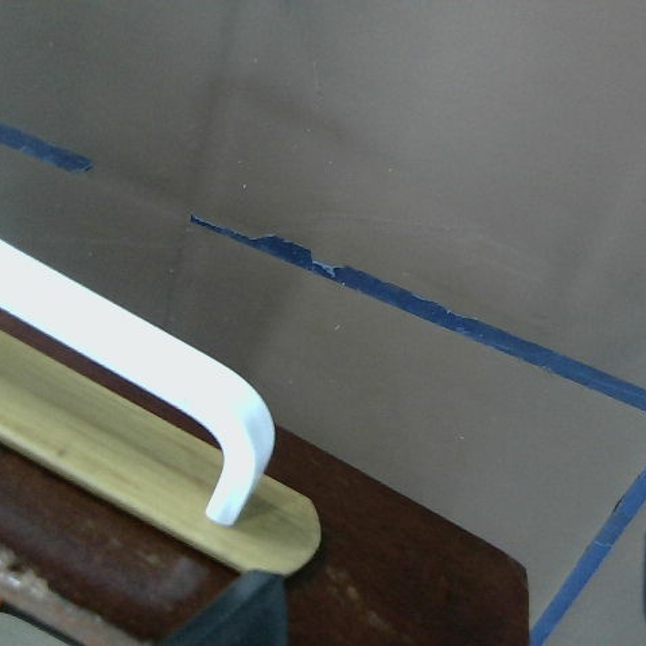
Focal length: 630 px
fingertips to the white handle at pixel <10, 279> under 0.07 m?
no
